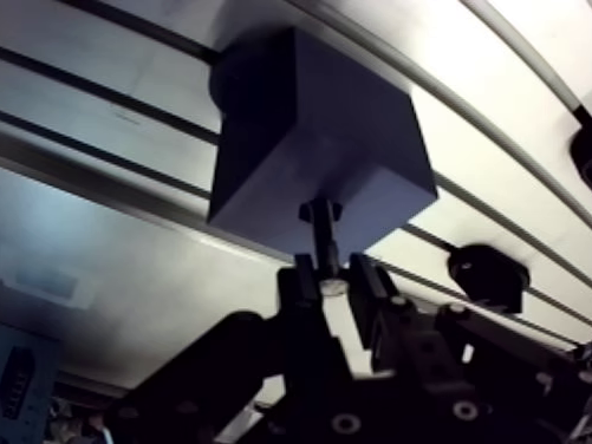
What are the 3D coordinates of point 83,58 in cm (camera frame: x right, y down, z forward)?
(-10.8, -8.6, 20.5)

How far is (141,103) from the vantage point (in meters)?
0.24

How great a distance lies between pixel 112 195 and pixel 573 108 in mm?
306

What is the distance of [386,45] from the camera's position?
21.1cm

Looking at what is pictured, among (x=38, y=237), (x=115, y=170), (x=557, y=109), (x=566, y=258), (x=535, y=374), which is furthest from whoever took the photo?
(x=566, y=258)

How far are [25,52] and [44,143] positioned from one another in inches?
2.85

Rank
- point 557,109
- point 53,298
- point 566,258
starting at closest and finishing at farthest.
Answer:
point 557,109, point 566,258, point 53,298

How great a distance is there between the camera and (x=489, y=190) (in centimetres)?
29.1

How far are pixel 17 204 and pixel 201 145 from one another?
15.0cm

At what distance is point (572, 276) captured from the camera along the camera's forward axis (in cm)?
39.4

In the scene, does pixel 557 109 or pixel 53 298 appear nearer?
pixel 557 109

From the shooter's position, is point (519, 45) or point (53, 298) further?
point (53, 298)

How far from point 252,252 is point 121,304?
0.16m

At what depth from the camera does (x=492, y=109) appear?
0.768 ft

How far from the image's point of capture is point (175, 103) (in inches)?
9.18

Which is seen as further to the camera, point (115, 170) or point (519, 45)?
point (115, 170)

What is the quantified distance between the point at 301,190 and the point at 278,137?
0.03 m

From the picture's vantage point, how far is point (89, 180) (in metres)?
0.28

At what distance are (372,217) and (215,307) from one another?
25.1 centimetres

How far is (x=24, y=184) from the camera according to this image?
0.26 m

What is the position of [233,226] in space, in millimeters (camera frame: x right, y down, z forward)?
(-28, 2, 203)

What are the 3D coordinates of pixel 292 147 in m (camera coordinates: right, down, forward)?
(-0.001, -0.027, 0.165)

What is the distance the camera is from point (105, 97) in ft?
0.75
